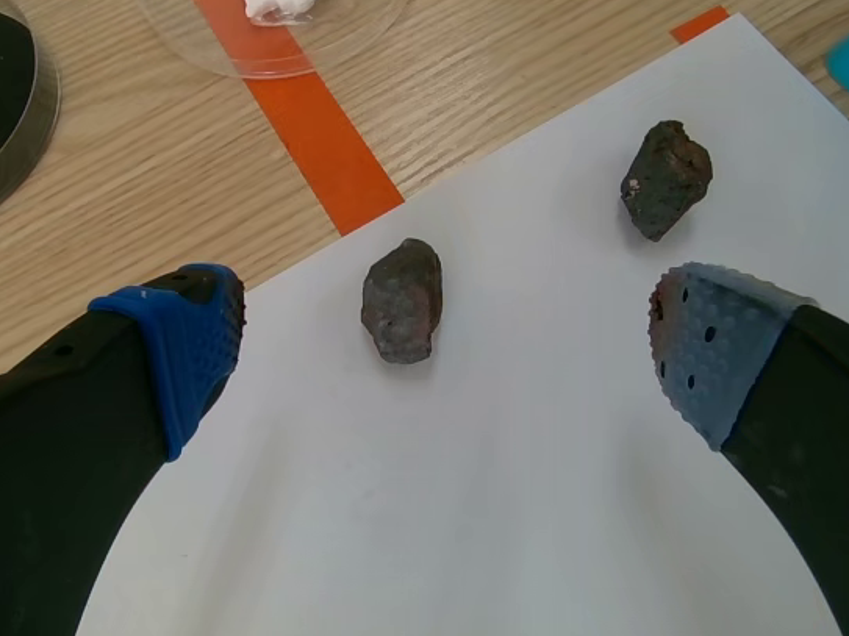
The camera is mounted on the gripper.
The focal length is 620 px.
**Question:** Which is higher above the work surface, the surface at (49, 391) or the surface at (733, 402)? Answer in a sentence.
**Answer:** The surface at (49, 391) is higher.

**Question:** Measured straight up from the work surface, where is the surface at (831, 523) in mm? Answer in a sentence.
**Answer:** Its height is 63 mm.

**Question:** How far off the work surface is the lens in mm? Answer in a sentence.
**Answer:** It's 151 mm up.

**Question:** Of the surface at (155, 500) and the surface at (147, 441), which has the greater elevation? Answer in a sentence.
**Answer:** It's the surface at (147, 441).

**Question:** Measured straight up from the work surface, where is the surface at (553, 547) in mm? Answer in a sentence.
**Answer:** Its height is 0 mm.

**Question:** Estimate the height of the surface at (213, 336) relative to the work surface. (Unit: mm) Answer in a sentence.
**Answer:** It's 53 mm up.

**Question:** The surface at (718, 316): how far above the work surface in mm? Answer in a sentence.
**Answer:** Its height is 57 mm.

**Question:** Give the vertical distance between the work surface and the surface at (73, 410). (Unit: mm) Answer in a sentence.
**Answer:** It's 76 mm up.

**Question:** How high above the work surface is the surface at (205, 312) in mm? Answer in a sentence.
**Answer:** It's 57 mm up.

